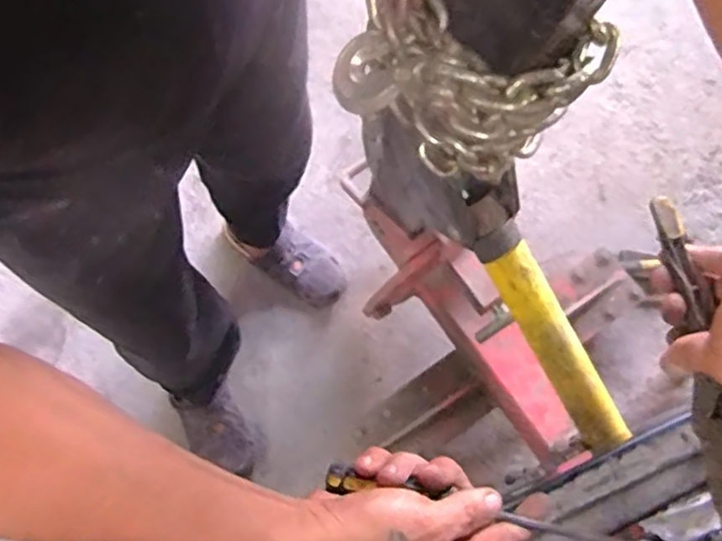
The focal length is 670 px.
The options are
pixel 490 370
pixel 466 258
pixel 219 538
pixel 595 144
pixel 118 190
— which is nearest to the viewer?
pixel 219 538

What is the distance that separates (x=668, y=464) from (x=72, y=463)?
16.72 inches

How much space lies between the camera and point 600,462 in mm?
516

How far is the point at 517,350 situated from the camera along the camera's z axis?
42.25 inches

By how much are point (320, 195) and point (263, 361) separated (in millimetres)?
341

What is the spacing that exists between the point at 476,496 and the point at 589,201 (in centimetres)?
103.2

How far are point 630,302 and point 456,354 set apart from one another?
1.011 ft

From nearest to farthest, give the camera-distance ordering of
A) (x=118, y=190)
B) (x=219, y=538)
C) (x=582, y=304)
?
(x=219, y=538), (x=118, y=190), (x=582, y=304)

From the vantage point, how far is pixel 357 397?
123.2cm

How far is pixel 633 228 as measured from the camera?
1.305 metres

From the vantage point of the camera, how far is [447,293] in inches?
41.80

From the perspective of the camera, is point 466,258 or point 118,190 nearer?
point 118,190

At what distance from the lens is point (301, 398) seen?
1.235m

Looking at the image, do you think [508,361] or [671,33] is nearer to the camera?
[508,361]

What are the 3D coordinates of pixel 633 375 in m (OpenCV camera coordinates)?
(0.506, 0.195, 1.254)

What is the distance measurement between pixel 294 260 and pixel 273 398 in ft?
0.835

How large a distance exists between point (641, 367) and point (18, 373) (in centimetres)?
115.2

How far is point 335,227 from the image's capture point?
1.317 m

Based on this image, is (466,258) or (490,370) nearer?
(466,258)

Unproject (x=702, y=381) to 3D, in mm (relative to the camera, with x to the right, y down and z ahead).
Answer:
(210, 69, 415)

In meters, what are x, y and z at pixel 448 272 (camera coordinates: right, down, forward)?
(0.137, 0.003, 1.057)

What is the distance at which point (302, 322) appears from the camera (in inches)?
50.80

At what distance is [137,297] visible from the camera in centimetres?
66.3
